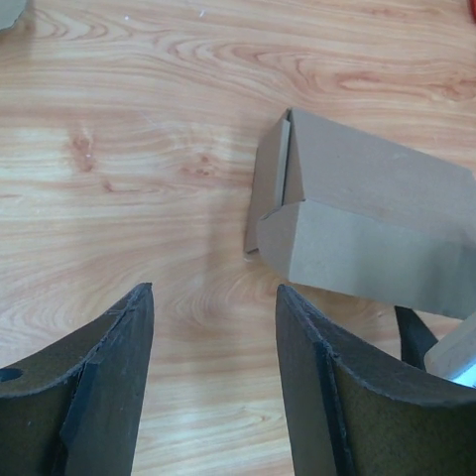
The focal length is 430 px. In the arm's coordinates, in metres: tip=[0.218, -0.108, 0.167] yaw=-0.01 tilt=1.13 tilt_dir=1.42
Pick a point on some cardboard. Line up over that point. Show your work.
Cardboard: at (369, 212)
Spot straight below the gripper: (144, 313)
Offset right in the picture ~ 0.129 m
Offset up in the picture ~ 0.064 m
Picture right, in the arm's axes = (cos(yaw), sin(yaw)) = (cos(-0.01), sin(-0.01)) = (1.000, -0.010)
Picture up, in the arm's axes = (-sin(yaw), cos(yaw)) = (0.010, 1.000)
Move = offset right * picture right + offset up * picture up = 0.129 * (1.000, -0.010) + 0.064 * (0.010, 1.000) = (0.130, 0.063) m
New position = tip + move = (0.218, -0.108) + (0.130, 0.063) = (0.348, -0.045) m
Distance to move = sqrt(0.130**2 + 0.063**2) = 0.144 m
Lined up to begin with (within 0.02 m)? 0.144 >= 0.02, so no
